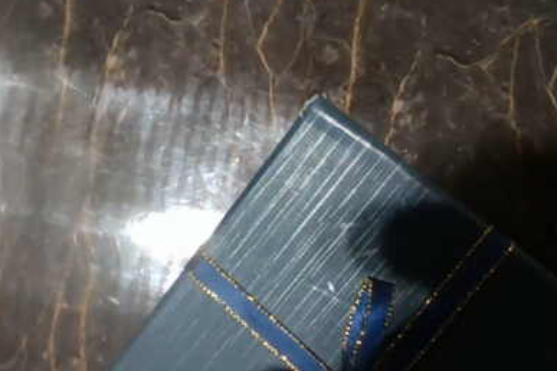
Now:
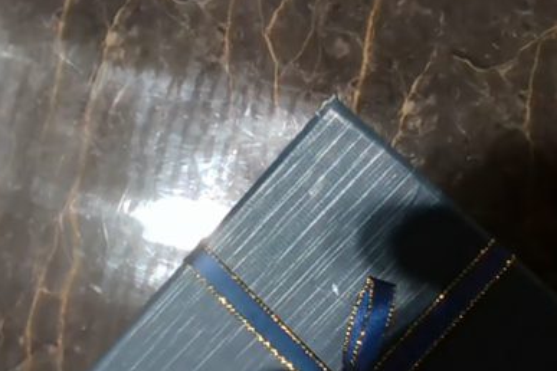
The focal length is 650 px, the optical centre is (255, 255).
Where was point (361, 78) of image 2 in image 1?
[352, 82]
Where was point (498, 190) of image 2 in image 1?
[489, 178]
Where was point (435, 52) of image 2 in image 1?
[419, 52]
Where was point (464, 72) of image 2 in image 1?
[448, 69]
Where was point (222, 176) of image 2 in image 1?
[226, 184]
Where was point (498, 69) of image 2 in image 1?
[480, 64]
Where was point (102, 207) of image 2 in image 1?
[114, 223]
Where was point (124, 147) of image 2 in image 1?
[130, 163]
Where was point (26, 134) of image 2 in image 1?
[36, 158]
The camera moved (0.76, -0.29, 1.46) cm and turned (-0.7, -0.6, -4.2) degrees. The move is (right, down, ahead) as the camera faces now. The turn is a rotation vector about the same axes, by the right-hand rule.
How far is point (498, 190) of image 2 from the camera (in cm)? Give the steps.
Same point in image 1: (489, 178)
Lens distortion: small
Corrected for the turn = (489, 178) rotated by (0.7, 0.6, 4.2) degrees = (502, 187)
Disparity in x = 502 − 498 = 4 px, too small to triangulate
Depth by eye ≈ 31.4 cm
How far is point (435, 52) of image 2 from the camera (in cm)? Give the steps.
Same point in image 1: (419, 52)
Lens distortion: small
Corrected for the turn = (419, 52) rotated by (0.7, 0.6, 4.2) degrees = (442, 56)
Disparity in x = 442 − 435 = 7 px, too small to triangulate
Depth by eye ≈ 31.2 cm
